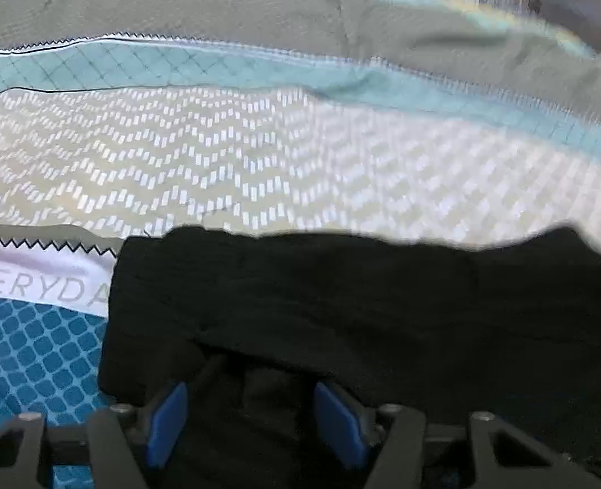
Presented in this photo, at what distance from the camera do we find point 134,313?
170 mm

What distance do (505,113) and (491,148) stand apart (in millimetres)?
134

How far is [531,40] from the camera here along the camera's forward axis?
608 mm

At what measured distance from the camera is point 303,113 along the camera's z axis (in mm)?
420

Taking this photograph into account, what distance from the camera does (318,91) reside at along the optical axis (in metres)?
0.457

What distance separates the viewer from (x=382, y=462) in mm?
72

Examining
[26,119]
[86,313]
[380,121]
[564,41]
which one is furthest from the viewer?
[564,41]

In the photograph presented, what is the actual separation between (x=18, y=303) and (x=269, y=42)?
425 millimetres

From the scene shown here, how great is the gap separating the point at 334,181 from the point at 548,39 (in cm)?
64.4

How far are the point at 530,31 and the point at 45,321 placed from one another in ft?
2.773

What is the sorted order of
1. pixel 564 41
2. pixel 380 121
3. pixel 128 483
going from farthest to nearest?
pixel 564 41 > pixel 380 121 > pixel 128 483

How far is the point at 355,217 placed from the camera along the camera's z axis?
307 mm

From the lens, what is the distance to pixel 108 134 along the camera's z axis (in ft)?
1.091

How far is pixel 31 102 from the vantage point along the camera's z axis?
1.220ft

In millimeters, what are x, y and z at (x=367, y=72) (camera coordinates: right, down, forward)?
(88, -216, 490)

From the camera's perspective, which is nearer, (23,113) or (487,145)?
(23,113)

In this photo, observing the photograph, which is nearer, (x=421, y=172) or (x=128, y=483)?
(x=128, y=483)

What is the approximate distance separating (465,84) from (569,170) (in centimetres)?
18.4

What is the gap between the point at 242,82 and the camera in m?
0.452

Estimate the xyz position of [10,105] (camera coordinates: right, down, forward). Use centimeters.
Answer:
(-31.2, -16.5, 36.2)

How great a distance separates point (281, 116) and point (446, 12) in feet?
1.432

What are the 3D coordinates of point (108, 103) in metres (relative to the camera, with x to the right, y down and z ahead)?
(-0.193, -0.151, 0.381)

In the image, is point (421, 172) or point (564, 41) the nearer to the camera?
point (421, 172)
